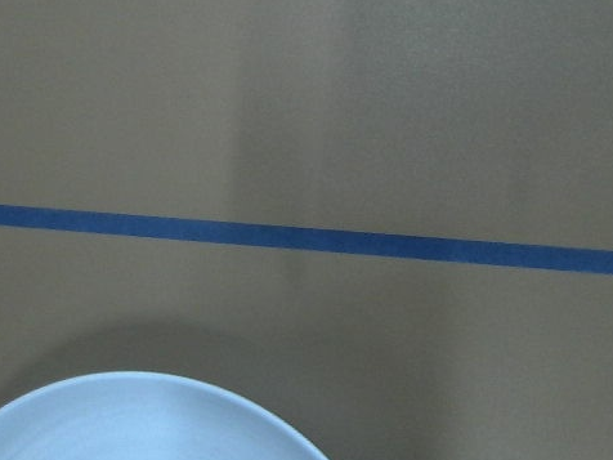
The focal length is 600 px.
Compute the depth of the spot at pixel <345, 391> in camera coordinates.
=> Approx. 26.8 centimeters.
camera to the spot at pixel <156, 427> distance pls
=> Approx. 27.4 centimeters.
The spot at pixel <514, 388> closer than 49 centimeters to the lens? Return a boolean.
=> True
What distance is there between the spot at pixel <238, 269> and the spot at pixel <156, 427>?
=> Approx. 7.8 centimeters.
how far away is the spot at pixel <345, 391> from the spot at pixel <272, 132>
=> Approx. 12.1 centimeters.
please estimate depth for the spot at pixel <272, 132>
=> Approx. 27.1 centimeters.
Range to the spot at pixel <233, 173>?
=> Approx. 27.4 centimeters.
